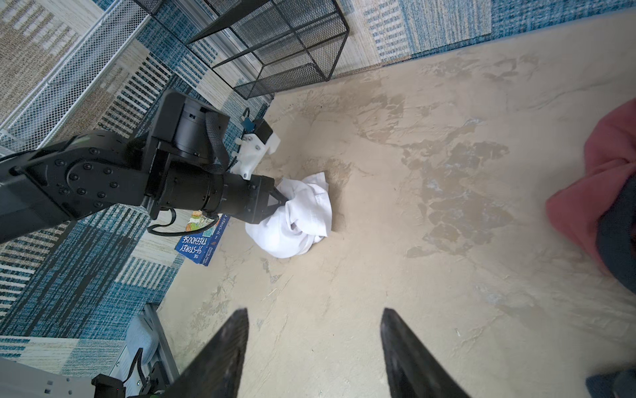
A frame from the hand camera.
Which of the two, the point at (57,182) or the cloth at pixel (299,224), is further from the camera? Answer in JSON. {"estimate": "cloth at pixel (299,224)"}
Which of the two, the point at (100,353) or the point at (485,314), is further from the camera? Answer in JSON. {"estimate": "point at (100,353)"}
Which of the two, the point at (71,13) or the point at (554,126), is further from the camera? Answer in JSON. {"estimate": "point at (71,13)"}
